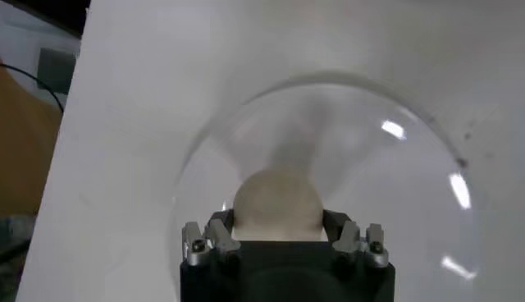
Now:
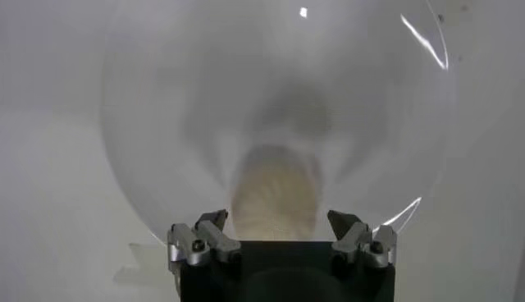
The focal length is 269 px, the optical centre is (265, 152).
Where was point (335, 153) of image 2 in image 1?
hidden
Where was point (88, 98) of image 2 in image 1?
[159, 210]
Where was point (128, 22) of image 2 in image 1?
[201, 158]
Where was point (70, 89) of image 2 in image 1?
[147, 202]
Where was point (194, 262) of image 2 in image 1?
on the gripper
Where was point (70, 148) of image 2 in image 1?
[140, 248]
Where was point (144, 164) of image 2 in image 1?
hidden
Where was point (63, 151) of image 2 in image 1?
[133, 250]
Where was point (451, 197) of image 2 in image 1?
out of view
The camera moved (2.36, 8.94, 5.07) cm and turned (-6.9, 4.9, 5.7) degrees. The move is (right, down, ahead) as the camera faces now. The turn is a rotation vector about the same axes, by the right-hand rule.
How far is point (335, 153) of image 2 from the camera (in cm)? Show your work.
Same point in image 1: hidden, so can't triangulate
Depth ≈ 26.0 cm
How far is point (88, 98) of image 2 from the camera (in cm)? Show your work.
Same point in image 1: (159, 210)
Lens distortion: small
Corrected for the turn = (159, 210) rotated by (6.9, -4.9, -5.7) degrees = (139, 190)
Disparity in y = 190 - 98 = 92 px
Pixels from centre = 190 - 152 = 38 px
Depth = (focal length * move down - pixels from centre * move ahead) / disparity = (269 * 8.94 - 38 * 5.07) / 92 = (2404.86 - 192.66) / 92 = 2212.2 / 92 = 24.0 cm
